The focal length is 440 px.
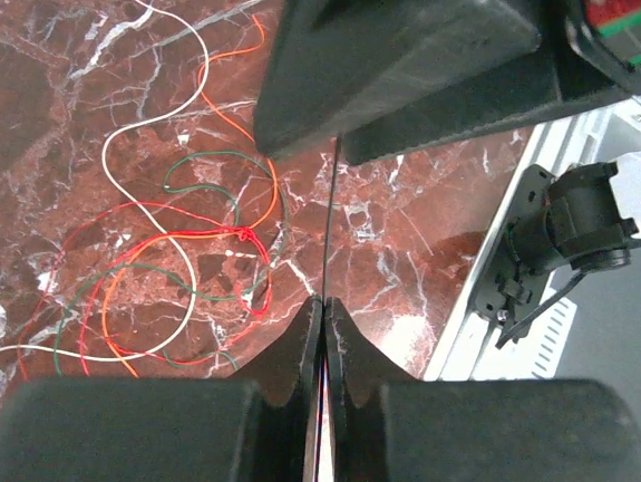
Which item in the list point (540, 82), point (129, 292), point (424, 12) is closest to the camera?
point (424, 12)

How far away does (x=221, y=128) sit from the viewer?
1.406 ft

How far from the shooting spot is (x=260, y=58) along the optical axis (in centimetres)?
46.1

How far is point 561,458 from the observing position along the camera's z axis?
0.099ft

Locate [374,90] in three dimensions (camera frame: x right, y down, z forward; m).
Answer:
(0.010, -0.029, 0.085)

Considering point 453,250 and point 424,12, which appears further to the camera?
point 453,250

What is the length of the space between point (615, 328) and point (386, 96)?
512 mm

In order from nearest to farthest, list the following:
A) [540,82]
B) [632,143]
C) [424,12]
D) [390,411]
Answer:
[390,411], [424,12], [540,82], [632,143]

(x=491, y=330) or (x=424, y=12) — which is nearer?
(x=424, y=12)

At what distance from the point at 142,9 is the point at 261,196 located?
0.229m

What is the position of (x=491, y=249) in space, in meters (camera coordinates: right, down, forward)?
(0.183, 0.009, 0.466)

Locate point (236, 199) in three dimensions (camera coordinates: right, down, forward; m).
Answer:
(-0.079, -0.039, 0.413)

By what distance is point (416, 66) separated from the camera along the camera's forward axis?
0.076 meters

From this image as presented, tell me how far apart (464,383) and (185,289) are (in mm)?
370

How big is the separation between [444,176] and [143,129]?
1.017 ft

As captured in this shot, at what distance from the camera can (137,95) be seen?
41.7 cm

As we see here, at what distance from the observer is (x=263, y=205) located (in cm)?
41.7

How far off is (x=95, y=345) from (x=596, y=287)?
1.678 ft

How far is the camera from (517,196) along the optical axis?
48.4 centimetres

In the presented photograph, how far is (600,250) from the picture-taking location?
34.5 centimetres

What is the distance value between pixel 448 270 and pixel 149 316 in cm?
28.9

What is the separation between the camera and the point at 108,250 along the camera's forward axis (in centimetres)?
37.3

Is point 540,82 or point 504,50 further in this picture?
point 540,82
